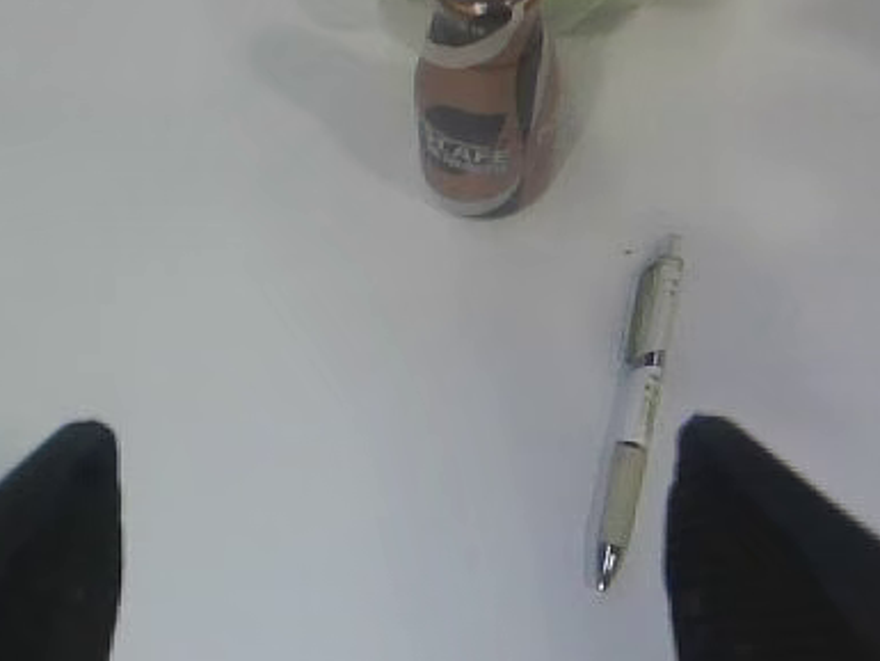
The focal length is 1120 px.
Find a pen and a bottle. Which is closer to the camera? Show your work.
Pen: at (652, 321), depth ≈ 45.3 cm
Bottle: at (485, 69), depth ≈ 39.8 cm
Comparison: 39.8 < 45.3
Closer: bottle
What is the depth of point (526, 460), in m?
0.439
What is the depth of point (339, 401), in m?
0.456
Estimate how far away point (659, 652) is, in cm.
40.2
